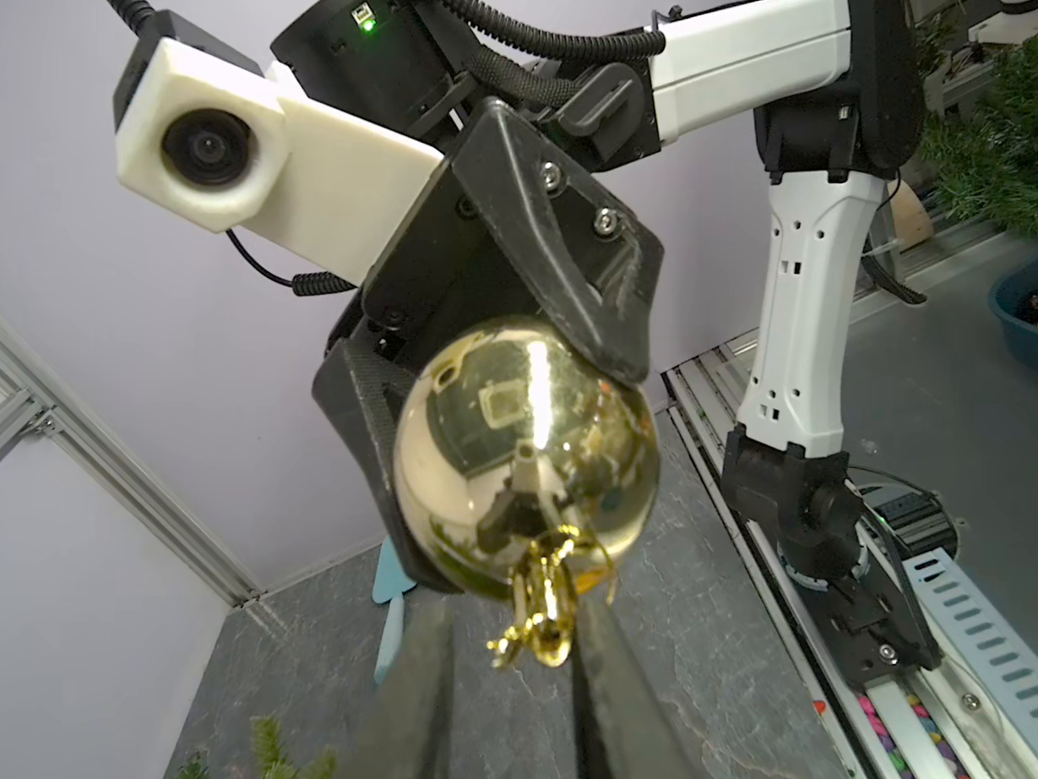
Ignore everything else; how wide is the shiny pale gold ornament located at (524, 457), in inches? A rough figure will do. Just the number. 2
